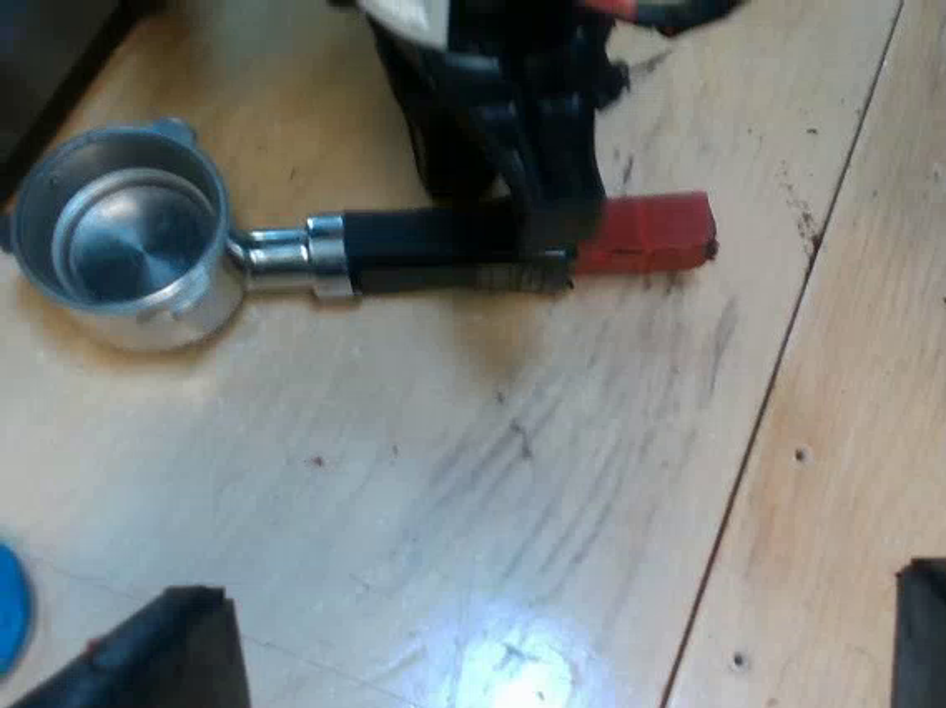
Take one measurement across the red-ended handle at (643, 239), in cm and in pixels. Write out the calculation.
Physical size ≈ 2.4 cm
Edge pixels: (641, 196), (646, 271)
Size in pixels = √((646 − 641)² + (271 − 196)²) = 75 px
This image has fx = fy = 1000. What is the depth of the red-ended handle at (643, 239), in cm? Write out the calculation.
Distance = focal length × physical size ÷ size in pixels = 1000 × 2.4 ÷ 75 = 32.0 cm
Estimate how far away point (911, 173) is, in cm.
37.8
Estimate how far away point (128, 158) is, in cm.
30.4
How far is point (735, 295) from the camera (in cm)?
34.9
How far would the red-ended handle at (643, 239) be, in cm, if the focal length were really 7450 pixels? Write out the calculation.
Distance = focal length × physical size ÷ size in pixels = 7450 × 2.4 ÷ 75 = 238.4 cm
